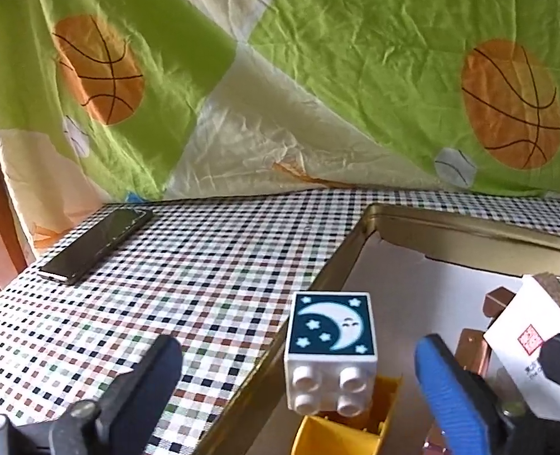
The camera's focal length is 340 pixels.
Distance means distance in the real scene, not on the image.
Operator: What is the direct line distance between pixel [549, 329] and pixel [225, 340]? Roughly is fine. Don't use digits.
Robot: twenty centimetres
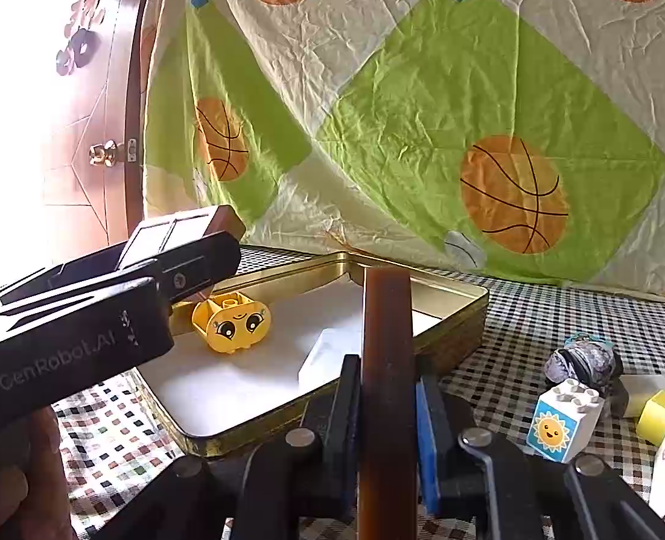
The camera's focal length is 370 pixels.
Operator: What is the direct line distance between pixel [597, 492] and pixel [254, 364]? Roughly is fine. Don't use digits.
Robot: twenty-seven centimetres
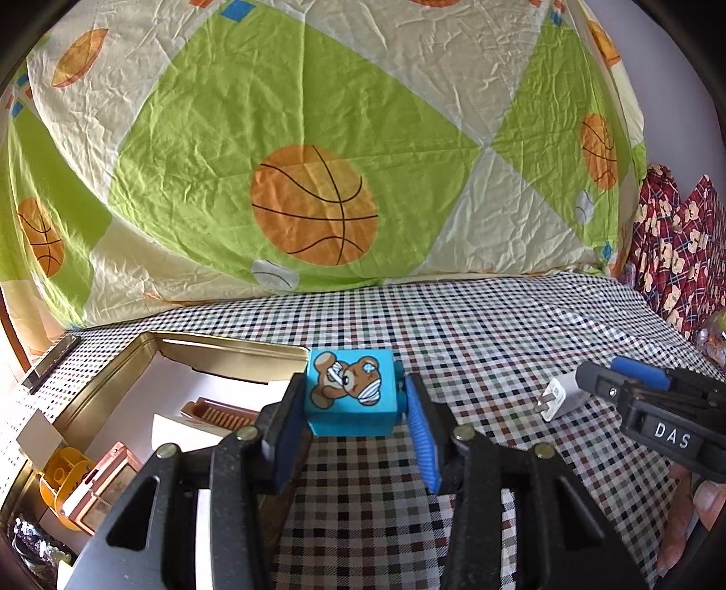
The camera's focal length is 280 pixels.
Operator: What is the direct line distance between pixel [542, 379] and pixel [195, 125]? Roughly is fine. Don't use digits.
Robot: forty-seven centimetres
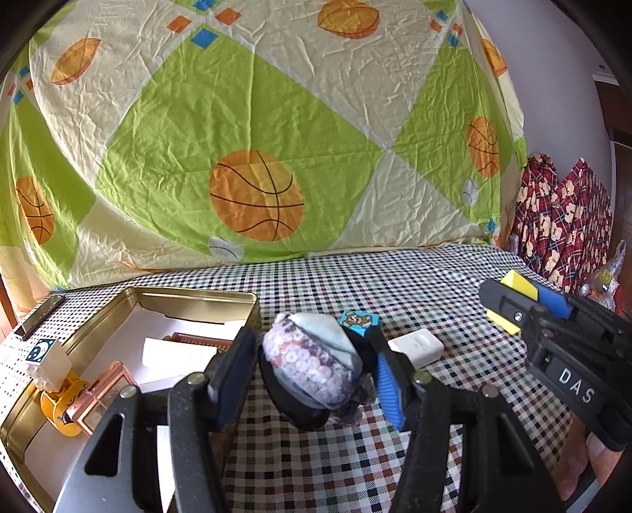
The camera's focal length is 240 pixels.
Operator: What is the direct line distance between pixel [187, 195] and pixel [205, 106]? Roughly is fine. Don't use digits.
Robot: fifteen centimetres
